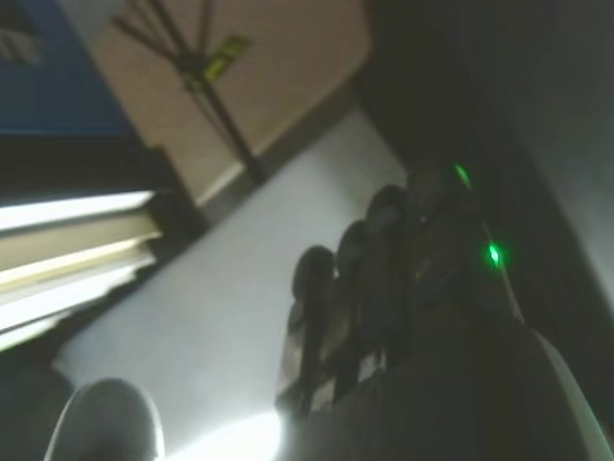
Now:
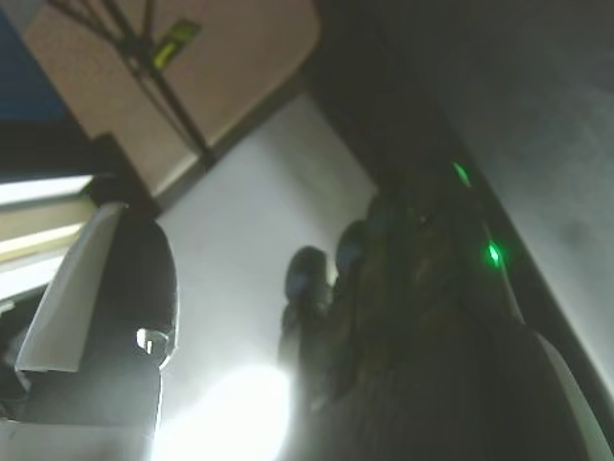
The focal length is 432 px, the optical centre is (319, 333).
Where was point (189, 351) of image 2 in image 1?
[232, 363]
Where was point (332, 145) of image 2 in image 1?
[385, 161]
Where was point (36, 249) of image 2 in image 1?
[94, 263]
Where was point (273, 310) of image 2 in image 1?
hidden
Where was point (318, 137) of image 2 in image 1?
[371, 153]
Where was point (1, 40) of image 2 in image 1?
[70, 58]
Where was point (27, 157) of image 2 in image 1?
[90, 173]
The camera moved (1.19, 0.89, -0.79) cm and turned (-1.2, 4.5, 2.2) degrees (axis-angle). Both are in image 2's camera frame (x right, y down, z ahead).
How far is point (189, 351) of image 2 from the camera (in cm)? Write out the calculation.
Match in image 1: (232, 363)
Lens distortion: small
Without the rotation = (232, 363) rotated by (1.2, -4.5, -2.2) degrees = (197, 358)
Parallax in x = 197 - 189 = 8 px, too small to triangulate
Depth ≈ 48.3 cm
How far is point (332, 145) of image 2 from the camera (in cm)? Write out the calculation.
Match in image 1: (385, 161)
Lens distortion: small
Without the rotation = (385, 161) rotated by (1.2, -4.5, -2.2) degrees = (344, 150)
Parallax in x = 344 - 332 = 12 px
Pixels from centre = 344 - 319 = 25 px
Depth = (focal length × move right - pixels from centre × move ahead) / parallax = (432 × 1.19 - 25 × (-0.79)) / 12 = (514.08 - (-19.75)) / 12 = 533.83 / 12 = 44.5 cm
